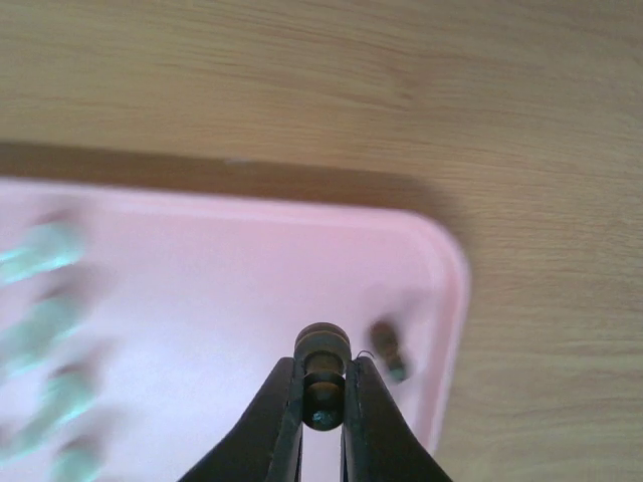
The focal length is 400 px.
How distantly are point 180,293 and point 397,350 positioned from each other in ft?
0.299

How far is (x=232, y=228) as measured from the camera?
157 millimetres

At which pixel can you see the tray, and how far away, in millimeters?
[201, 271], 161 millimeters

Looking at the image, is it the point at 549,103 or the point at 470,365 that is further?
the point at 470,365

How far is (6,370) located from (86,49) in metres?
0.136

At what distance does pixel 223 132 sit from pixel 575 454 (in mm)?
236

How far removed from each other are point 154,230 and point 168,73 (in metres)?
0.059

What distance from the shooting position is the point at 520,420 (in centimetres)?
19.6

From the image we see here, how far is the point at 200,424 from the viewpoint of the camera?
18.1 cm

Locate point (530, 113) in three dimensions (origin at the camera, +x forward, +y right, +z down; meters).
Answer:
(0.154, 0.082, -0.050)

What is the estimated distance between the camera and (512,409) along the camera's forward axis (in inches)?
7.64

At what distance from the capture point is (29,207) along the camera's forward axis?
148 mm

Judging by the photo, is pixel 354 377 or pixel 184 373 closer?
pixel 354 377

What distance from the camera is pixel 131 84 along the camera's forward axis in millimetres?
142

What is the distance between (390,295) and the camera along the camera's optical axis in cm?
17.0

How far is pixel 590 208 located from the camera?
6.57 inches

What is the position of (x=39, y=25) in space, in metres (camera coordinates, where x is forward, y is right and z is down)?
(0.135, -0.098, -0.074)

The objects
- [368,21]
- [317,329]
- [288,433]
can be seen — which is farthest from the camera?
[368,21]
